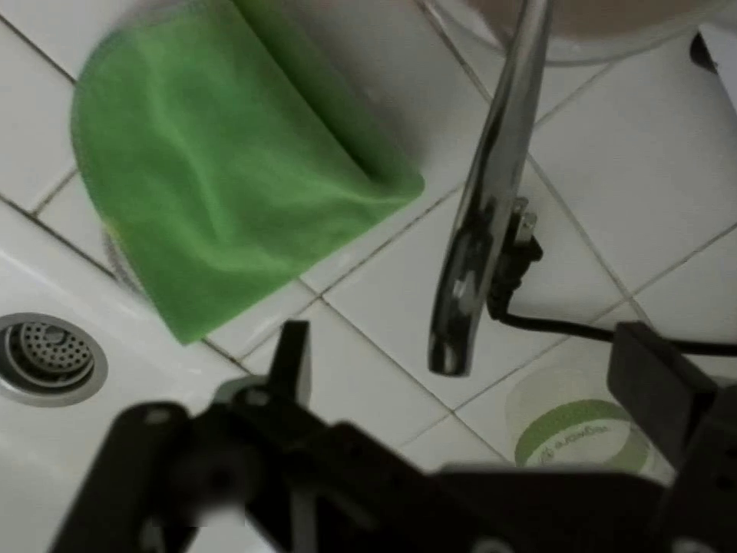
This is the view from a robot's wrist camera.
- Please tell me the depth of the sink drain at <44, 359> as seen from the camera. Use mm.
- Estimated at 502 mm.
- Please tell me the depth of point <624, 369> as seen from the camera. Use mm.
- Estimated at 154 mm.
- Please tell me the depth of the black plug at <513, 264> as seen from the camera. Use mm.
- Estimated at 245 mm.
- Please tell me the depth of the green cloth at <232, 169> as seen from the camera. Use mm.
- Estimated at 201 mm.
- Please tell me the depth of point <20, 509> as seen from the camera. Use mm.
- Estimated at 534 mm.
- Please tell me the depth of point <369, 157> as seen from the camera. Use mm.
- Estimated at 204 mm.
